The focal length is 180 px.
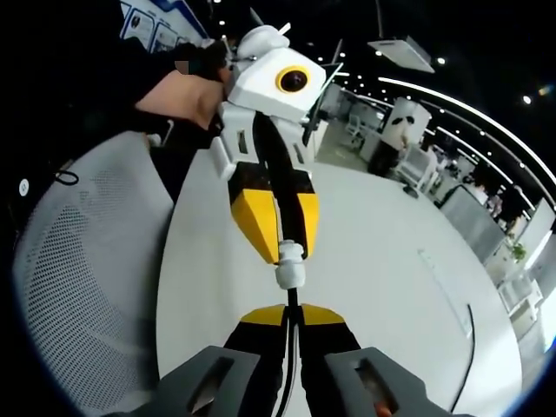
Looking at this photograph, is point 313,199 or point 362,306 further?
point 362,306

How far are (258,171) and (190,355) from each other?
20.5 cm

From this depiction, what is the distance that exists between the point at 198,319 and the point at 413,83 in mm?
5588

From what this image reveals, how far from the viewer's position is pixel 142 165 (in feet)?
0.76

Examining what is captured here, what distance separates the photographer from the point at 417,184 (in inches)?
87.11

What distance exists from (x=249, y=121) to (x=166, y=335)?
24.4cm

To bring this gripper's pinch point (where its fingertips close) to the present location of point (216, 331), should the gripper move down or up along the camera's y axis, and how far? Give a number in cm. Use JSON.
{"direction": "down", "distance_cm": 7.3}

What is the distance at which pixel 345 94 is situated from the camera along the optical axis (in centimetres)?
427.9

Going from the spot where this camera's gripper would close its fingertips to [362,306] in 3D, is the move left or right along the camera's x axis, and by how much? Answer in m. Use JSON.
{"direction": "right", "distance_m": 0.119}

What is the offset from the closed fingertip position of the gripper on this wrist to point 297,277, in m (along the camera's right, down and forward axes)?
(0.004, -0.023, -0.014)

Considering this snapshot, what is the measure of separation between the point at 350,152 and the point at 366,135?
1.831 ft

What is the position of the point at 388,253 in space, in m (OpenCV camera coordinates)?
(0.237, 0.085, 0.370)

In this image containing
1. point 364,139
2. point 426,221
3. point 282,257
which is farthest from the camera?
point 364,139

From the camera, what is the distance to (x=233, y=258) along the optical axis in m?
0.26

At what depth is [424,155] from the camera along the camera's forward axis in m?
2.05

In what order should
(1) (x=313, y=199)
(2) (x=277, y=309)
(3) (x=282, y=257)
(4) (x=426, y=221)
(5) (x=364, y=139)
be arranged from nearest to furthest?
(2) (x=277, y=309)
(3) (x=282, y=257)
(1) (x=313, y=199)
(4) (x=426, y=221)
(5) (x=364, y=139)

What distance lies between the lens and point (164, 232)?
273 mm

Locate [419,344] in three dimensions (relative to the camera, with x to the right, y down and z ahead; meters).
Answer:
(0.235, 0.225, 0.197)

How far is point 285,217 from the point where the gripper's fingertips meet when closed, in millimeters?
63

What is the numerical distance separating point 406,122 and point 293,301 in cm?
360.3

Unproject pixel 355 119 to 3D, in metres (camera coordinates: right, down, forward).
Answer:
(1.783, -2.452, 3.972)

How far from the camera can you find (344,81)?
407.2 cm

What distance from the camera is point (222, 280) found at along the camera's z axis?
0.23 metres

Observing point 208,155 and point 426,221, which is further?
point 426,221

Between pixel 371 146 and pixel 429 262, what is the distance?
3.76 m

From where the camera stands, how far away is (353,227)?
411 mm

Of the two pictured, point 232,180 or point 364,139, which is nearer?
point 232,180
